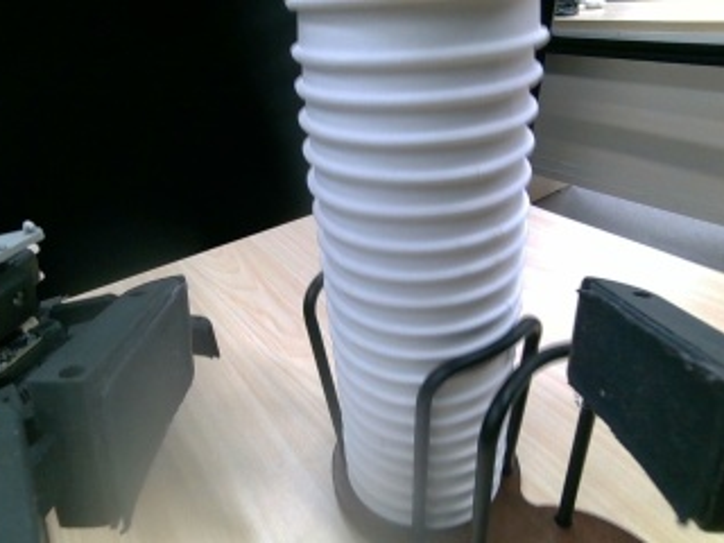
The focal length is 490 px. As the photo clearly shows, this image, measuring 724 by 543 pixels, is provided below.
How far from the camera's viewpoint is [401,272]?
0.177 meters

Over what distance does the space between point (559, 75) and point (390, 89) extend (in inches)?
63.68

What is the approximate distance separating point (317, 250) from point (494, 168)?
0.394 m

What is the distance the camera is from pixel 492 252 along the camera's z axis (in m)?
0.180

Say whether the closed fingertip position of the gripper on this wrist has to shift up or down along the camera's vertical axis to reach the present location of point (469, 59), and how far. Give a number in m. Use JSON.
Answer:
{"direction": "up", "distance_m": 0.069}

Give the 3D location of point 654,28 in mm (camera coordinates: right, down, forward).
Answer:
(737, -614, 1272)

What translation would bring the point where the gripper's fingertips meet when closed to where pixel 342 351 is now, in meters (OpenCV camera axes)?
(-0.012, 0.027, 0.107)

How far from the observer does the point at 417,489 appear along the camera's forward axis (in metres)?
0.224

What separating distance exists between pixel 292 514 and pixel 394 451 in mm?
92

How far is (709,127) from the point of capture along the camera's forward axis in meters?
1.292

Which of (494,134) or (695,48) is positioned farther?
(695,48)

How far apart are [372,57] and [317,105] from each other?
2.9 centimetres

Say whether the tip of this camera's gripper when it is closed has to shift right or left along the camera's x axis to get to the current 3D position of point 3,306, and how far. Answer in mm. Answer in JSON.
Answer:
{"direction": "left", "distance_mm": 182}

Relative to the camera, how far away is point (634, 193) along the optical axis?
1482 mm

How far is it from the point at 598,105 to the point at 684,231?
1.883 ft

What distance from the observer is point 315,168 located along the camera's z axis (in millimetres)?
185

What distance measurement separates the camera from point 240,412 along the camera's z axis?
34.4 cm

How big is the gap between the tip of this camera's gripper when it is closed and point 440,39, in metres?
0.081

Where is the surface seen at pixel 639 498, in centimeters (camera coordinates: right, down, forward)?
(15.1, 12.5, 27.5)

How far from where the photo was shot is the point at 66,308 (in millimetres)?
273

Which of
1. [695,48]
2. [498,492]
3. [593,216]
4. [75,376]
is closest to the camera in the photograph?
[75,376]

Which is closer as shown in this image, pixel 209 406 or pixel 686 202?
pixel 209 406

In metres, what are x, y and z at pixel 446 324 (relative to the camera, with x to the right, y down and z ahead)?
(0.032, 0.020, 0.189)

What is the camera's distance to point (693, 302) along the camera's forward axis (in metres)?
0.426

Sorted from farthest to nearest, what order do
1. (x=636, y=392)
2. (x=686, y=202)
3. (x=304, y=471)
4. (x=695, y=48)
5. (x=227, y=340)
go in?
(x=686, y=202)
(x=695, y=48)
(x=227, y=340)
(x=304, y=471)
(x=636, y=392)

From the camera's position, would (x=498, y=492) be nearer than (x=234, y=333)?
Yes
